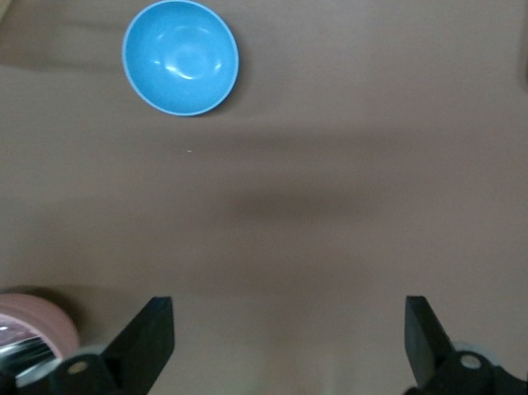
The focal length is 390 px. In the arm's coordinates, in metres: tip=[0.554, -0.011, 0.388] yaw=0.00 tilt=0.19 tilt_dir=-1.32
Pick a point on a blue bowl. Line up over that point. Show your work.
Blue bowl: pixel (180, 50)
Going straight down, the gripper lands at: (293, 125)
Gap right in the picture ≈ -0.138 m
Gap up in the picture ≈ 0.104 m
Picture right, in the arm's axes = (cos(yaw), sin(yaw)) = (cos(0.00), sin(0.00)) = (1.000, 0.000)
Picture up, in the arm's axes = (-sin(yaw), cos(yaw)) = (0.000, 1.000)
Move = gap right × picture right + gap up × picture up = -0.138 × (1.000, 0.000) + 0.104 × (0.000, 1.000) = (-0.138, 0.104) m
Target = tip + move = (0.554, -0.011) + (-0.138, 0.104) = (0.416, 0.093) m
Length of the move = √((-0.138)² + 0.104²) = 0.173 m
Lined up before the move (within 0.02 m)? 0.173 ≥ 0.02, so no
